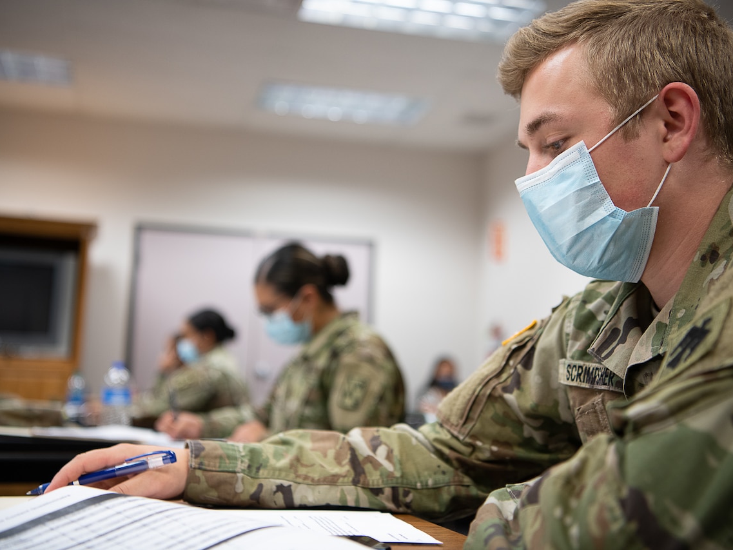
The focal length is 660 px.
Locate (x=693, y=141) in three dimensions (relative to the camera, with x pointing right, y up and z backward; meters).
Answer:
(0.44, 0.18, -0.88)

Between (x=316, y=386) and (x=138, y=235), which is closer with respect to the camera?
(x=316, y=386)

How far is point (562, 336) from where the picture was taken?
3.38 feet

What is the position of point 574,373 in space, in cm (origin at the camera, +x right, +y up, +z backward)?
(30, -14, -94)

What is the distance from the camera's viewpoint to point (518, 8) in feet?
11.9

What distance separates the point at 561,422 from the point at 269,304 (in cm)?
169

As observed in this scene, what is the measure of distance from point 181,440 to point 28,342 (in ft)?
10.6

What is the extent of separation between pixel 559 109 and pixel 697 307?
1.09 ft

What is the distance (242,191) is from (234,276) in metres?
0.75

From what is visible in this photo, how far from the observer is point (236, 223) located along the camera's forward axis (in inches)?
222

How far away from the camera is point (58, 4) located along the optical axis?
363cm

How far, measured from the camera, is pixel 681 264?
2.96 ft

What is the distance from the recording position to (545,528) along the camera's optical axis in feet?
1.87

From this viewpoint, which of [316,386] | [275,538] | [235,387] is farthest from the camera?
[235,387]

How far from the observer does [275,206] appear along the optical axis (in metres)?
5.73

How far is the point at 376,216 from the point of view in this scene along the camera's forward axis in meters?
5.93

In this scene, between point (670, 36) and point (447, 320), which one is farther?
point (447, 320)

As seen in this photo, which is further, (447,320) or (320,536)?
(447,320)

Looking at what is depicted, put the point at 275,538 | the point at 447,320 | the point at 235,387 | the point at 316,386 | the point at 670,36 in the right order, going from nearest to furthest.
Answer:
the point at 275,538 → the point at 670,36 → the point at 316,386 → the point at 235,387 → the point at 447,320

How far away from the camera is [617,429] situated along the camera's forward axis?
1.90ft

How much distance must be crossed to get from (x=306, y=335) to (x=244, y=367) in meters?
3.05

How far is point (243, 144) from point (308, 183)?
25.7 inches

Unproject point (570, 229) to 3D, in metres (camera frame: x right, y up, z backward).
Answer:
(0.30, 0.07, -0.97)
